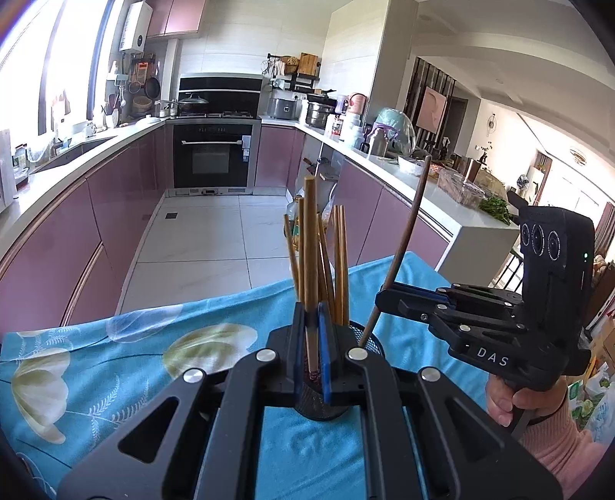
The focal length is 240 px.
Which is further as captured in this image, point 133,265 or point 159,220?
point 159,220

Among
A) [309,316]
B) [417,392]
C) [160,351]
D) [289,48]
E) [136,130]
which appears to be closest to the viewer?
[417,392]

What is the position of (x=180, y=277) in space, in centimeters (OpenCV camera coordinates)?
(-78.3, 17.5, 127.6)

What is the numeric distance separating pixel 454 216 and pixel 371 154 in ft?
2.177

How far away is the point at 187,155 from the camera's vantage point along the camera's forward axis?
1879 millimetres

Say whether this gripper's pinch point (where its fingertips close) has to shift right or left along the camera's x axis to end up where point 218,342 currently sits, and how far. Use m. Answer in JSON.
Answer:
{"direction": "left", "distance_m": 0.121}

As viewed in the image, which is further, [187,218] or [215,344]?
[187,218]

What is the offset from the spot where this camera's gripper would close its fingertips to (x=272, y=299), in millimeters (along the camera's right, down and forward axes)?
(-57, 44, 225)

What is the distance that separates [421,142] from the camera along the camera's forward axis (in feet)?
10.388

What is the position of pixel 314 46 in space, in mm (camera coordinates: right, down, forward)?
(51, -2308, 1976)

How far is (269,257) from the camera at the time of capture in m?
1.603

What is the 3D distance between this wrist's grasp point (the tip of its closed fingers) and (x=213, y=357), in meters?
0.207

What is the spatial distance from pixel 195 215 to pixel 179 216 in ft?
0.471

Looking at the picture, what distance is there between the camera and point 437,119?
300.1 centimetres

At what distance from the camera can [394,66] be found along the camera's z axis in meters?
1.295

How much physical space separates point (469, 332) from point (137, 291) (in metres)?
1.484

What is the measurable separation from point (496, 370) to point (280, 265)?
1506mm

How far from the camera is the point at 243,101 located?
207.4 centimetres

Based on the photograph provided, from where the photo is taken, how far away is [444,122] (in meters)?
3.146

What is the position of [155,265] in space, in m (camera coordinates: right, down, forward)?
(-0.998, 0.113, 1.290)

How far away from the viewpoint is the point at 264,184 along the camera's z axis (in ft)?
7.625

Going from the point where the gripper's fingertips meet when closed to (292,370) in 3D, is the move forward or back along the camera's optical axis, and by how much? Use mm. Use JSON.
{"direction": "back", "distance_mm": 56}

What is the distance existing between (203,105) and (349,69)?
140.4 cm

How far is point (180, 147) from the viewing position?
5.898ft

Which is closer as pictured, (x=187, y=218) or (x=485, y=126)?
(x=187, y=218)

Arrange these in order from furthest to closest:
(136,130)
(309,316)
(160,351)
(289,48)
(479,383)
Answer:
(289,48)
(136,130)
(479,383)
(160,351)
(309,316)

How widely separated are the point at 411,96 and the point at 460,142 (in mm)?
1633
